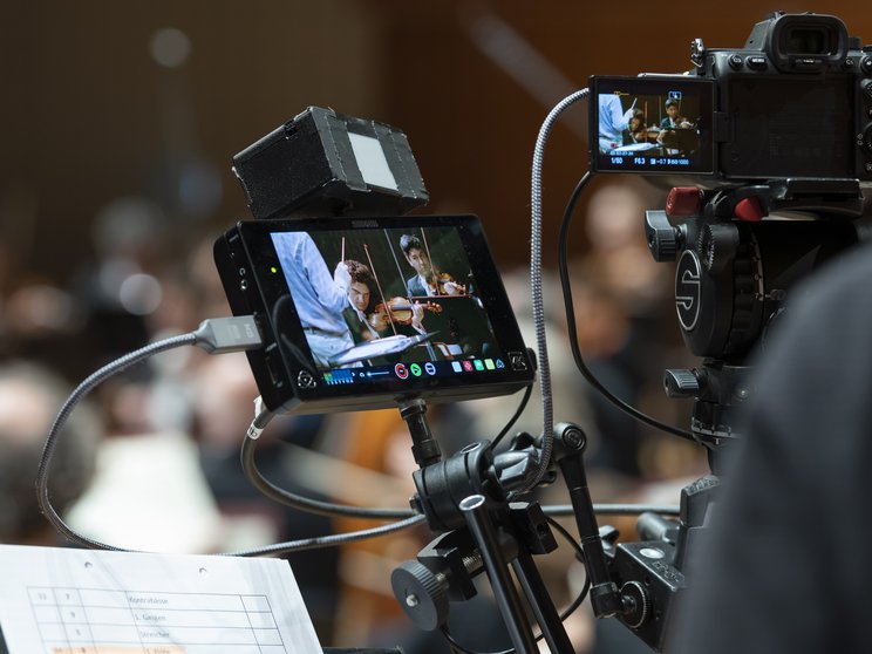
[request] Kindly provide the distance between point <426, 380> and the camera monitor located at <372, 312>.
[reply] approximately 5.2 cm
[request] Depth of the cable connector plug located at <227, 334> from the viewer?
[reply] approximately 112.8 cm
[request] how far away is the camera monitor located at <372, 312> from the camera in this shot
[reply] approximately 118.1 cm
